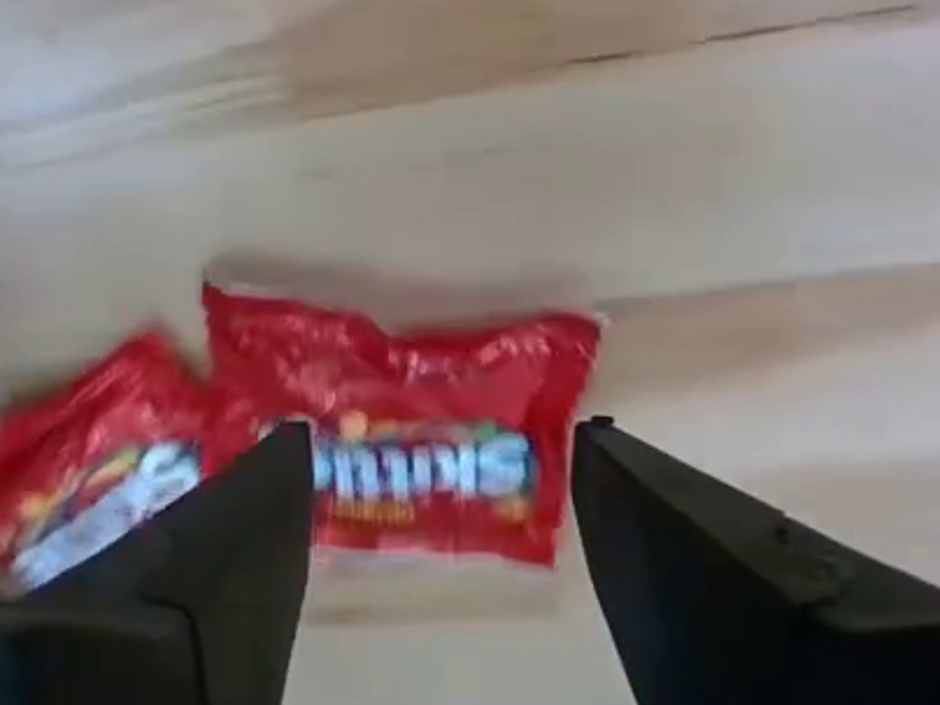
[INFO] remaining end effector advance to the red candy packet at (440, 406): 41 mm
